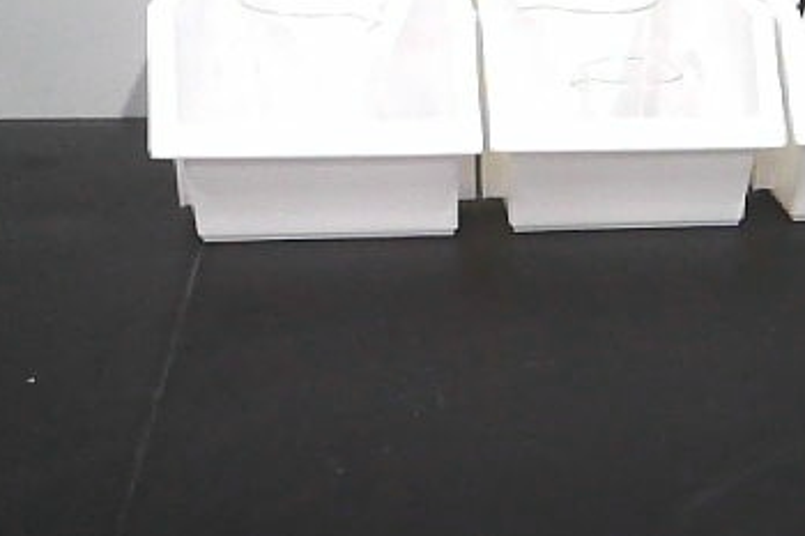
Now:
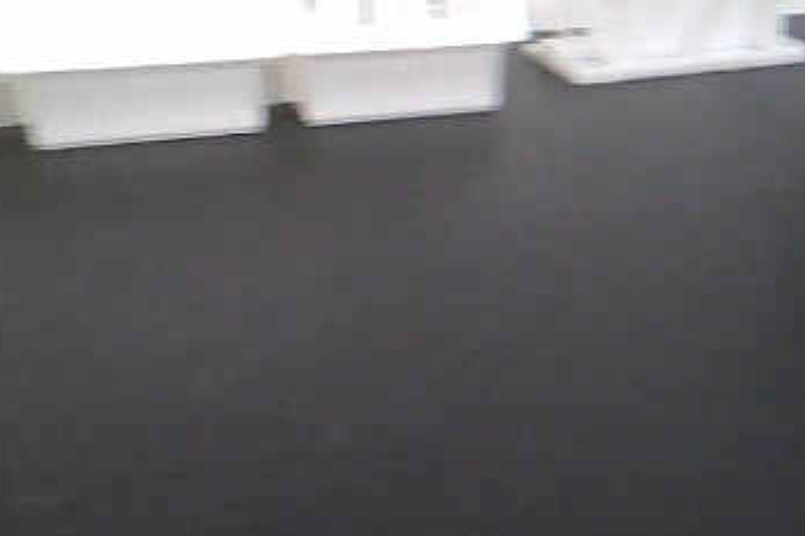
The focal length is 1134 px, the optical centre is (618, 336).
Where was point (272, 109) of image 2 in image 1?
[752, 195]
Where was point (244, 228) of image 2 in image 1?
[761, 365]
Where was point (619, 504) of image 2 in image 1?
out of view
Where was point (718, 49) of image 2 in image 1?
out of view
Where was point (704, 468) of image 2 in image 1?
out of view
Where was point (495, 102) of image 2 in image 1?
out of view
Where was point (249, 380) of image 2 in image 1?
out of view
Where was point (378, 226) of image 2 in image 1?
out of view
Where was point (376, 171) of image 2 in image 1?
out of view
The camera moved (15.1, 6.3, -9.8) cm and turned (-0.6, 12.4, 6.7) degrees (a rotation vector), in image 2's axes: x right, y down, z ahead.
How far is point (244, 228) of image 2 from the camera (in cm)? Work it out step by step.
Same point in image 1: (761, 365)
Lens distortion: small
Corrected for the turn = (761, 365) rotated by (0.6, -12.4, -6.7) degrees = (517, 351)
Parallax in x = 517 − 244 = 273 px
Pixels from centre = 517 − 618 = -101 px
Depth = (focal length × move right − pixels from centre × move ahead) ÷ parallax = (1134 × 15.1 − (-101) × (-9.8)) ÷ 273 = (17123.4 − 989.8) ÷ 273 = 16133.6 ÷ 273 = 59.1 cm
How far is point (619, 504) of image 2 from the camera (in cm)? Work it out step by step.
Same point in image 1: out of view, so can't triangulate
Estimated depth ≈ 40.2 cm
